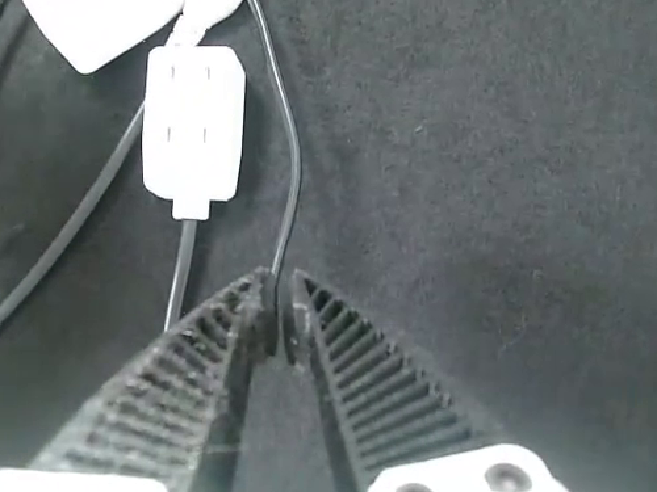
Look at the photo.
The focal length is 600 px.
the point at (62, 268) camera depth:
8 inches
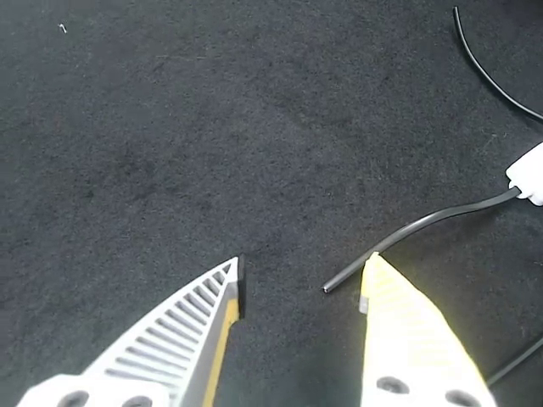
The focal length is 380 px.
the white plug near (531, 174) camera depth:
8 inches
